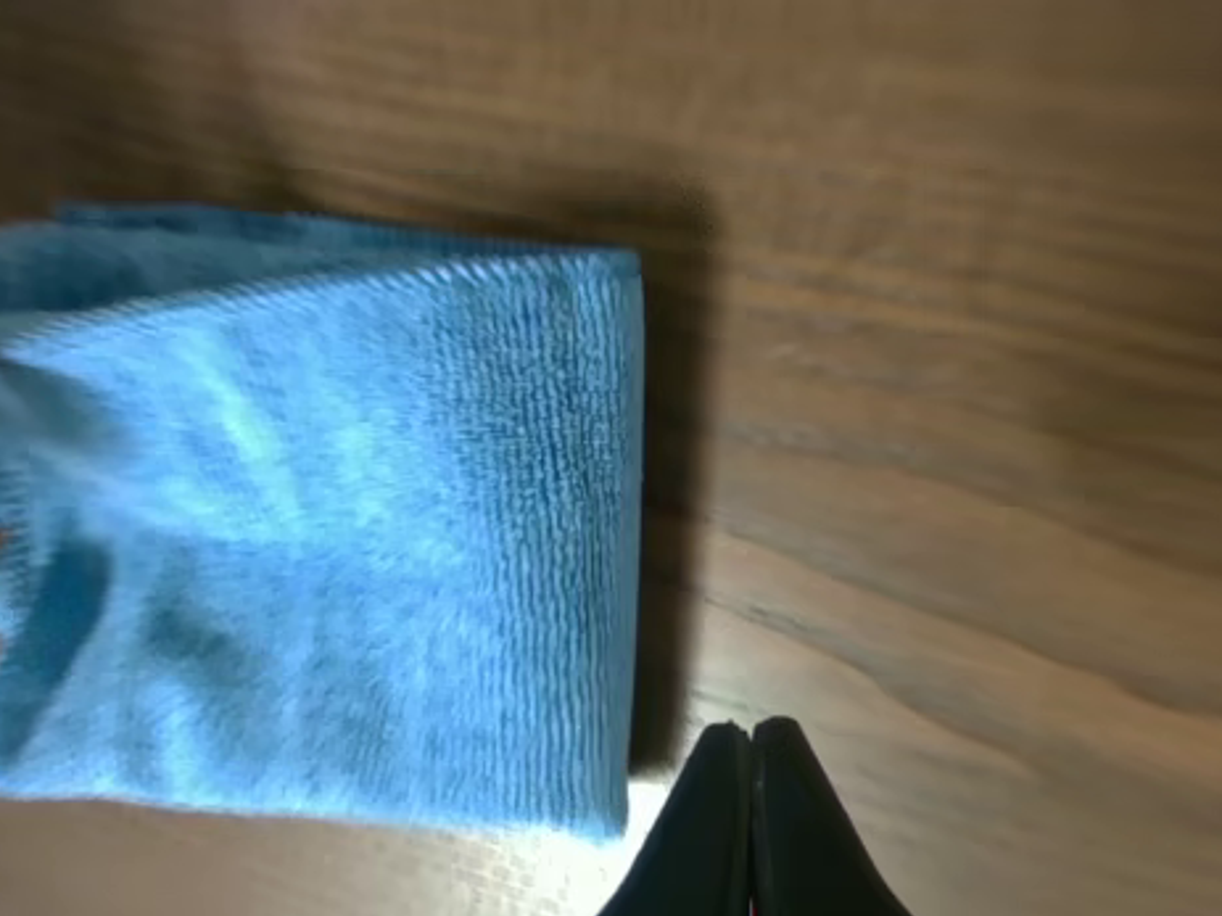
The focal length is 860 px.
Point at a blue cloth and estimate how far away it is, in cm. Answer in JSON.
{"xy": [291, 410], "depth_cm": 15.3}
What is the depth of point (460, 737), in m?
0.155
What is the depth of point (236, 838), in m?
0.213
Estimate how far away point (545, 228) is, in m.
0.180
